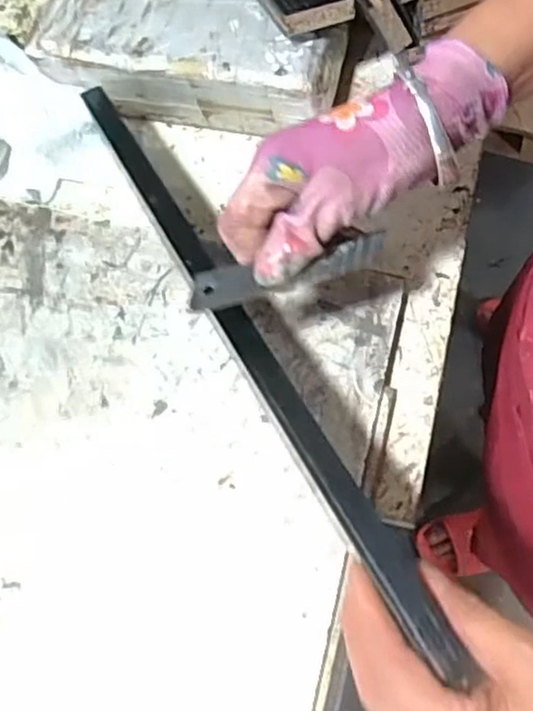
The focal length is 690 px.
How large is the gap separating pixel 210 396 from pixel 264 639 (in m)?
0.127

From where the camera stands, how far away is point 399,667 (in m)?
0.282

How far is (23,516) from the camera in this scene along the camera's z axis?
16.57 inches

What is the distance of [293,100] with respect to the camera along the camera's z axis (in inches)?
17.07

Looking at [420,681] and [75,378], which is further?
[75,378]

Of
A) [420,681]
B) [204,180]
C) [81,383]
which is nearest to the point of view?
[420,681]

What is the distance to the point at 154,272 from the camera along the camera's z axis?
1.480 ft

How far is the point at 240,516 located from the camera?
0.398 m

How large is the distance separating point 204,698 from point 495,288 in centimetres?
112.2

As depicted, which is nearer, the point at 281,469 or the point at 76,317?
the point at 281,469

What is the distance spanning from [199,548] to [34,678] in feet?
0.312

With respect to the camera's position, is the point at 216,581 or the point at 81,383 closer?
the point at 216,581

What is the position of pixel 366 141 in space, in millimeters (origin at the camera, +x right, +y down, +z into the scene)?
(44, -95, 295)

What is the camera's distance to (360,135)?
0.295 meters

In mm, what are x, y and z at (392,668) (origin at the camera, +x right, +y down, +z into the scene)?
(49, 116, 283)

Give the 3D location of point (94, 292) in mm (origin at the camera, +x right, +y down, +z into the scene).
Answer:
(-106, -42, 453)

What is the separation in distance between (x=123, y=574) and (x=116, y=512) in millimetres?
32

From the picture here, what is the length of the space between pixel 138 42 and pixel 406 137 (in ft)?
0.810

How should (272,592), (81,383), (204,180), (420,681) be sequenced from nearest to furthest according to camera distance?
1. (420,681)
2. (272,592)
3. (81,383)
4. (204,180)

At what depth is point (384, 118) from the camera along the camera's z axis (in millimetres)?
293

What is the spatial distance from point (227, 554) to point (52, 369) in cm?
15.1

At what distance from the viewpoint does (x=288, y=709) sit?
1.214ft

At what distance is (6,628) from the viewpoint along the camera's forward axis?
40.3cm
